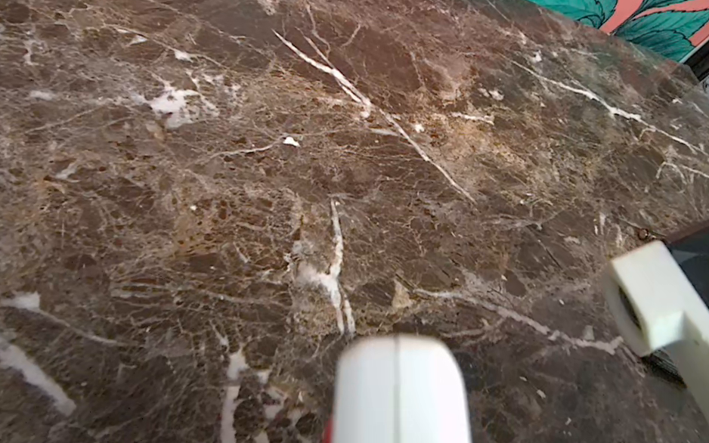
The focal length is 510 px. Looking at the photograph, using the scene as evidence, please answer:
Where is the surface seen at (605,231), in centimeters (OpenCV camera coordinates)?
(19.9, 0.7, 38.8)

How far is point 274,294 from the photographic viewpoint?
0.244 metres

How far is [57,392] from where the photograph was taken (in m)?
0.192

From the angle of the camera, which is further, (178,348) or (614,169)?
(614,169)

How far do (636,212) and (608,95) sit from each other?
6.12 inches

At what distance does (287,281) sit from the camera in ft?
0.820

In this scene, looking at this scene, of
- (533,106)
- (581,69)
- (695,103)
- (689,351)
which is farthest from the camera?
(695,103)

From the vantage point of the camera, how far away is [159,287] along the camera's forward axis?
22.3 centimetres

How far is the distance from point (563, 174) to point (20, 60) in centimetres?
36.4

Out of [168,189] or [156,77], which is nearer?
[168,189]

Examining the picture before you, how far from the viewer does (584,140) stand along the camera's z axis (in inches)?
17.61

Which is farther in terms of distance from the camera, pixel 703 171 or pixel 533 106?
pixel 703 171

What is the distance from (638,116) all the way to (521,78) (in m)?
0.176

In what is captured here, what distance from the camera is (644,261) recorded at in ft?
0.575

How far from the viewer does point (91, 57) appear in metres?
0.263

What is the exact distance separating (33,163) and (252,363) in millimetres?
121

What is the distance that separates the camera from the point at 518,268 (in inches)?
12.72

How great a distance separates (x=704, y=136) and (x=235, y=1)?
57.8 cm

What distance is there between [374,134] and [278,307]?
13.2 centimetres

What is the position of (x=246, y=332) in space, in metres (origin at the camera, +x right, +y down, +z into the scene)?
(-0.045, 0.043, 0.230)

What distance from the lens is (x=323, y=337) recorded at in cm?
24.4

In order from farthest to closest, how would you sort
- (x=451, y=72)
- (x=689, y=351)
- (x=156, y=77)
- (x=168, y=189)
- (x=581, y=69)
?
(x=581, y=69) → (x=451, y=72) → (x=156, y=77) → (x=168, y=189) → (x=689, y=351)

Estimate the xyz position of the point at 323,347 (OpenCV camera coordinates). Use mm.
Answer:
(-13, 53, 242)
